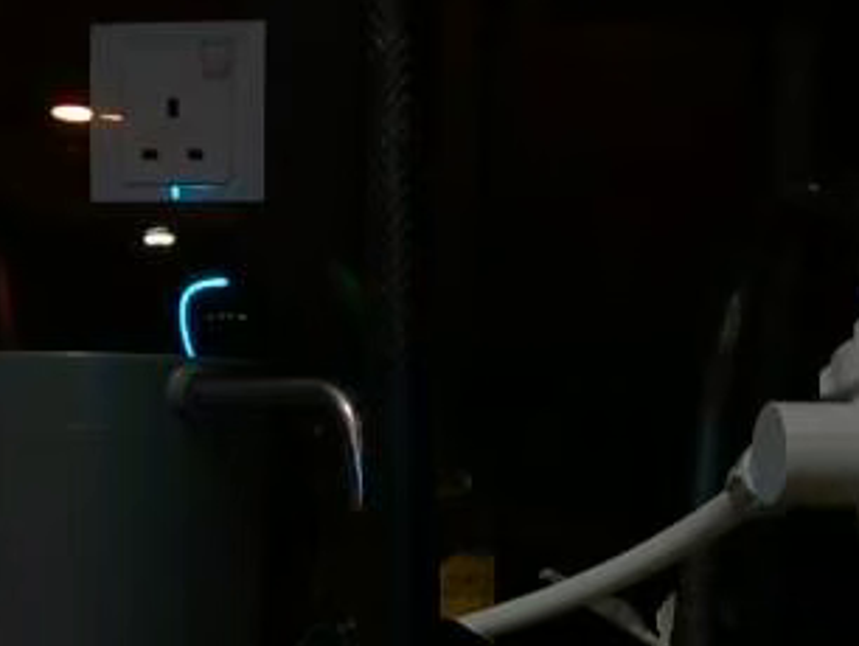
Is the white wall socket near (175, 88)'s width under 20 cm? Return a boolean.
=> true
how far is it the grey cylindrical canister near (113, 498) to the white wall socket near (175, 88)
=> 20.6 cm
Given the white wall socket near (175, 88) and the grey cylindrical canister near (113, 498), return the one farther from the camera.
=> the white wall socket
